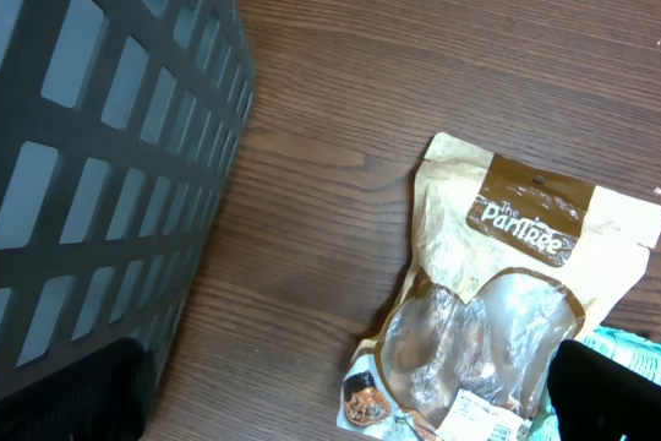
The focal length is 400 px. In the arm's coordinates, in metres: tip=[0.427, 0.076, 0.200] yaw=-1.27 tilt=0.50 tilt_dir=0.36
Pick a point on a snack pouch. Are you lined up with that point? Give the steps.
Snack pouch: at (645, 355)
Going straight down, the gripper lands at: (345, 279)
Error right in the picture: about 0.202 m
Error up in the picture: about -0.045 m
Picture right, in the arm's axes = (cos(yaw), sin(yaw)) = (cos(-1.27), sin(-1.27)) = (0.296, -0.955)
Picture up, in the arm's axes = (-sin(yaw), cos(yaw)) = (0.955, 0.296)
Move = error right * picture right + error up * picture up = 0.202 * (0.296, -0.955) + (-0.045) * (0.955, 0.296) = (0.017, -0.206) m
Goal = tip + move = (0.427, 0.076) + (0.017, -0.206) = (0.444, -0.130) m
Length of the move = sqrt(0.017^2 + (-0.206)^2) = 0.207 m
Lined up (within 0.02 m)? 0.207 >= 0.02, so no
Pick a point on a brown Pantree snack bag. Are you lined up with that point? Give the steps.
Brown Pantree snack bag: at (534, 240)
Going straight down, the gripper lands at: (345, 279)
Error right in the picture: about 0.126 m
Error up in the picture: about 0.030 m
Picture right, in the arm's axes = (cos(yaw), sin(yaw)) = (cos(-1.27), sin(-1.27)) = (0.296, -0.955)
Picture up, in the arm's axes = (-sin(yaw), cos(yaw)) = (0.955, 0.296)
Move = error right * picture right + error up * picture up = 0.126 * (0.296, -0.955) + 0.030 * (0.955, 0.296) = (0.066, -0.111) m
Goal = tip + move = (0.427, 0.076) + (0.066, -0.111) = (0.493, -0.035) m
Length of the move = sqrt(0.066^2 + (-0.111)^2) = 0.129 m
Lined up (within 0.02 m)? 0.129 >= 0.02, so no
